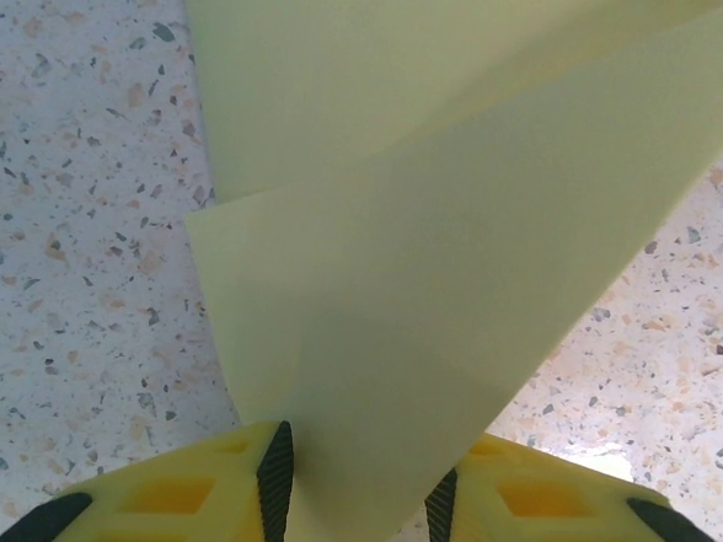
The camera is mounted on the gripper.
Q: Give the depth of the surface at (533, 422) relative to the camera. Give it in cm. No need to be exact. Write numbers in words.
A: ten centimetres
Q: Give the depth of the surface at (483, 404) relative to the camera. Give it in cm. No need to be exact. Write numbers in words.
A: nine centimetres
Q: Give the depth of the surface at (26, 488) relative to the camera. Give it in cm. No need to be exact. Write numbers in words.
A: ten centimetres
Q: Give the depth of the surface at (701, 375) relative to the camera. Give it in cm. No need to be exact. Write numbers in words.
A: eleven centimetres
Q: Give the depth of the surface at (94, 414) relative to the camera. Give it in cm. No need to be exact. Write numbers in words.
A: ten centimetres
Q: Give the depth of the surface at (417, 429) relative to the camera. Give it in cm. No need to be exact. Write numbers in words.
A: nine centimetres
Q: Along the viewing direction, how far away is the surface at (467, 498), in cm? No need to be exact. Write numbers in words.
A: six centimetres
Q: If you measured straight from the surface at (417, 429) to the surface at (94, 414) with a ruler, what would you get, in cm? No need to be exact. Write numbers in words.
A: seven centimetres
